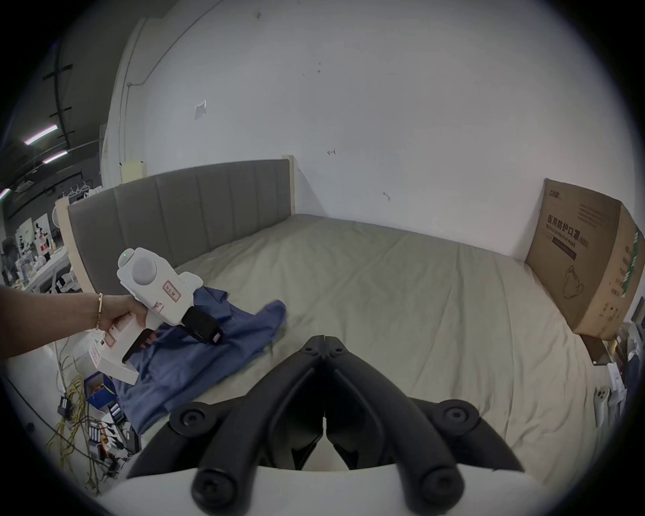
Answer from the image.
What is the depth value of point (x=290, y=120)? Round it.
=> It's about 100cm away.
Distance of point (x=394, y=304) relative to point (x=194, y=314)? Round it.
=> They're about 43cm apart.
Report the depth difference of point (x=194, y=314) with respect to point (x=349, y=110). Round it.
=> Something like -56cm.
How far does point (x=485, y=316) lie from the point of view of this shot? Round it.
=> Approximately 37cm.
